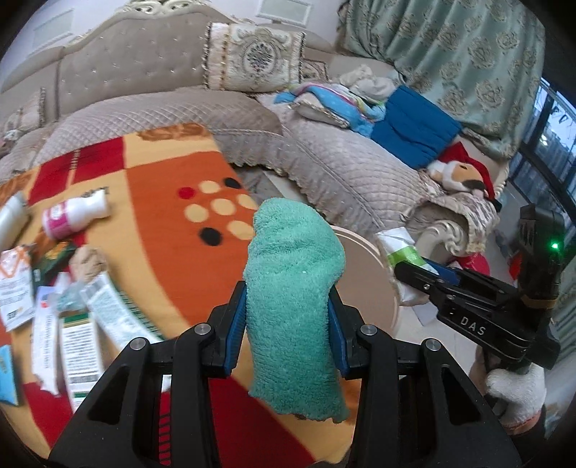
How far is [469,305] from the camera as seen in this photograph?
0.103m

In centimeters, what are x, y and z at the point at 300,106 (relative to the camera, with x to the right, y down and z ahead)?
(7.5, -64.6, 98.3)

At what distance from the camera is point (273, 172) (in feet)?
4.184

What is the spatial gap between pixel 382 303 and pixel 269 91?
1466 mm

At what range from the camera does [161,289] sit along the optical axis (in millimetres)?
207

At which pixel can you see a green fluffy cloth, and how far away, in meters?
(293, 288), 0.098 meters

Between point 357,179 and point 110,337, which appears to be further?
point 357,179

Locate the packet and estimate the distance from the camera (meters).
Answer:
[400,248], 0.180 meters

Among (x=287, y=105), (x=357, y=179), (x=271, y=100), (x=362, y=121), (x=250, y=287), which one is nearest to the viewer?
(x=250, y=287)

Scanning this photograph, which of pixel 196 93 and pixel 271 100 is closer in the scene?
pixel 196 93

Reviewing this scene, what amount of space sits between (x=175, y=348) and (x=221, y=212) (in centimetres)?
25.4

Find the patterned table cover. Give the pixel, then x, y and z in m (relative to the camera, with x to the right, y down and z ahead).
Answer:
(172, 252), at (-0.134, 0.021, 0.240)

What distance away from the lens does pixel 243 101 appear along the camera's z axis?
1.027m

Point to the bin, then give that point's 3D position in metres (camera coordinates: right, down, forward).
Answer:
[374, 277], at (0.185, 0.088, 0.426)

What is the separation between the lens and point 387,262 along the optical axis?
189mm

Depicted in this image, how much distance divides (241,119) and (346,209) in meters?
0.672

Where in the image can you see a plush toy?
(461, 173)

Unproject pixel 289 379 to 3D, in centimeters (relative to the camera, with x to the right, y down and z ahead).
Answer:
(0.2, 6.8, 8.8)

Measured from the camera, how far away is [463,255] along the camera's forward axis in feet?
1.664

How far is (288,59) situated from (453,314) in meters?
1.664

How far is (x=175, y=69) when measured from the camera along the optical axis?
98.8cm

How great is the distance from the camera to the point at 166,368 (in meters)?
0.063

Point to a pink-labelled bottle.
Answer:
[73,212]
